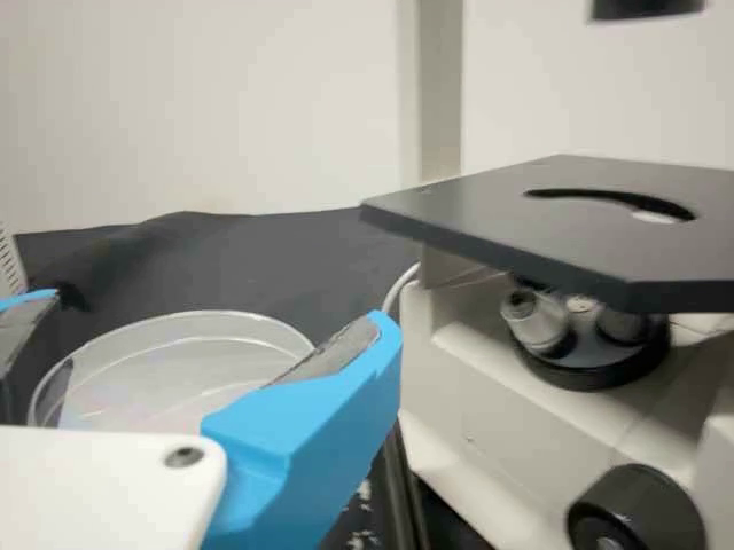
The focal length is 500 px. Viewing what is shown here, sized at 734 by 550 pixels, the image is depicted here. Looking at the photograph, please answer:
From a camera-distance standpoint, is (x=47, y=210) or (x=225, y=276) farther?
(x=47, y=210)

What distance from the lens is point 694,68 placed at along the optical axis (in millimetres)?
830

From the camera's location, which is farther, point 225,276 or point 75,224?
point 75,224

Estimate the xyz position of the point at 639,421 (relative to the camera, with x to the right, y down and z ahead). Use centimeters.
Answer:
(12.8, 7.0, 23.8)

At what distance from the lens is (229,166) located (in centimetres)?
117.2

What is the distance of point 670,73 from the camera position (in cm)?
86.6

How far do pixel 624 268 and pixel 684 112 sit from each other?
34.43 inches

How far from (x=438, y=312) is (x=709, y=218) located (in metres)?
0.164

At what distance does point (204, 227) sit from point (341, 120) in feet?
1.254

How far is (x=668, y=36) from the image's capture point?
85.0cm

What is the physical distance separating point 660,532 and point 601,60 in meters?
0.959

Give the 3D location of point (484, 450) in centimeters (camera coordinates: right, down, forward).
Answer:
(7.4, 11.3, 31.9)

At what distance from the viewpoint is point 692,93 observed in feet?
2.776

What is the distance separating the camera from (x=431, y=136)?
0.367 m

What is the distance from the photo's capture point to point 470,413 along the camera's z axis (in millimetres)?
321

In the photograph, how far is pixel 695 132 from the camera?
86.4 cm

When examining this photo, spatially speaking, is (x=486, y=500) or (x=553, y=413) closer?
(x=553, y=413)

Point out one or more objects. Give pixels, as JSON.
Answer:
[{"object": "dish", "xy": [173, 367]}]
